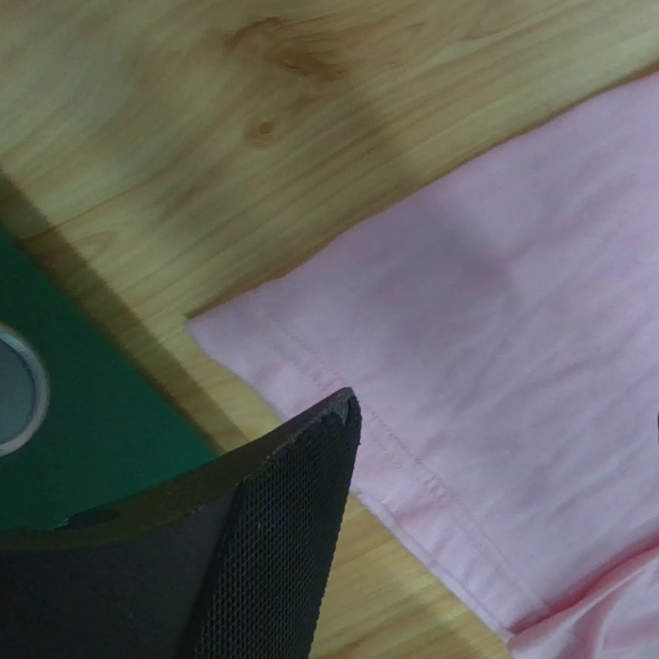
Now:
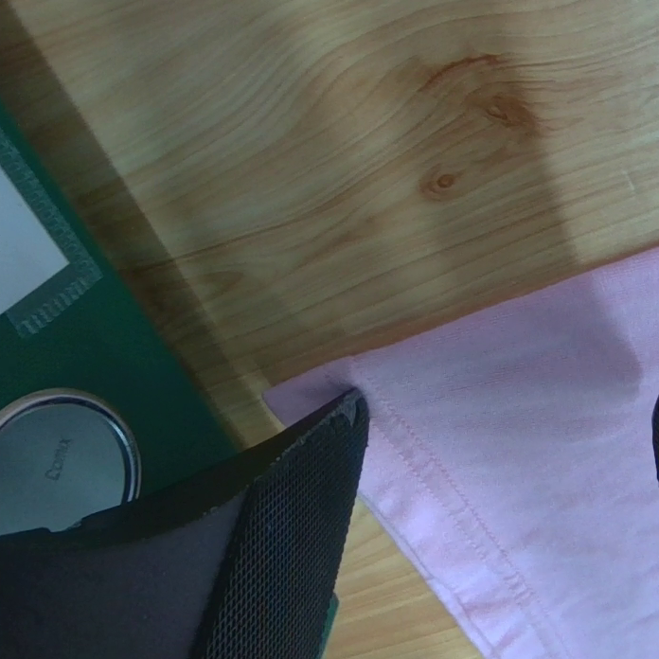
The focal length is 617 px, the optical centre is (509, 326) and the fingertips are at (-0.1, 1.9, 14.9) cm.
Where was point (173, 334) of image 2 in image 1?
[74, 291]
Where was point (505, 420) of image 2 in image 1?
[393, 333]
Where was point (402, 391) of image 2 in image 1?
[301, 320]
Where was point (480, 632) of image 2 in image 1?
[414, 539]
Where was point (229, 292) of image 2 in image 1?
[110, 249]
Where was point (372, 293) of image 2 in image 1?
[234, 231]
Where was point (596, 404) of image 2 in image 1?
[465, 309]
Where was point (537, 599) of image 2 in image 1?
[458, 502]
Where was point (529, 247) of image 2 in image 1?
[353, 174]
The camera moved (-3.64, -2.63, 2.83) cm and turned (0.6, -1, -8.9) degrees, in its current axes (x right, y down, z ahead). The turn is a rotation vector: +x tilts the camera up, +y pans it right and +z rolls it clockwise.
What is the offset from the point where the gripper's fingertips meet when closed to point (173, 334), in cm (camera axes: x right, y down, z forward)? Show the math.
Same point in image 1: (74, 291)
Lens distortion: small
Corrected for the turn = (74, 291) rotated by (-0.6, 1, 8.9) degrees = (100, 233)
Parallax in y = 233 - 334 = -101 px
Pixels from centre = 233 - 326 = -93 px
Depth = (focal length · move down - pixels from centre · move ahead) / parallax = (617 · (-2.63) - (-93) · 2.83) / (-101) = (-1622.71 - (-263.19)) / (-101) = -1359.52 / (-101) = 13.5 cm
Right of the camera = (x - centre x) · depth / focal length = (173 - 509) · 13.5 / 617 = -7.4 cm
Down from the camera = (y - centre y) · depth / focal length = (334 - 326) · 13.5 / 617 = 0.2 cm
From the fingertips = (right, down, depth) - fingertips = (-7.4, 0.2, 13.5) - (-0.1, 1.9, 14.9) = (-7.3, -1.7, -1.4) cm
If I closed now, would that point be between the fingertips? no
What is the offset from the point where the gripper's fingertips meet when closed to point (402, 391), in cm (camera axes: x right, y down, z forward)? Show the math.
Same point in image 1: (301, 320)
Lens distortion: small
Corrected for the turn = (301, 320) rotated by (-0.6, 1, 8.9) degrees = (316, 295)
Parallax in y = 295 - 391 = -96 px
Pixels from centre = 295 - 326 = -31 px
Depth = (focal length · move down - pixels from centre · move ahead) / parallax = (617 · (-2.63) - (-31) · 2.83) / (-96) = (-1622.71 - (-87.73)) / (-96) = -1534.98 / (-96) = 16.0 cm
Right of the camera = (x - centre x) · depth / focal length = (402 - 509) · 16.0 / 617 = -2.8 cm
Down from the camera = (y - centre y) · depth / focal length = (391 - 326) · 16.0 / 617 = 1.7 cm
From the fingertips = (right, down, depth) - fingertips = (-2.8, 1.7, 16.0) - (-0.1, 1.9, 14.9) = (-2.7, -0.2, 1.1) cm
If I closed now, would that point be between the fingertips? maybe
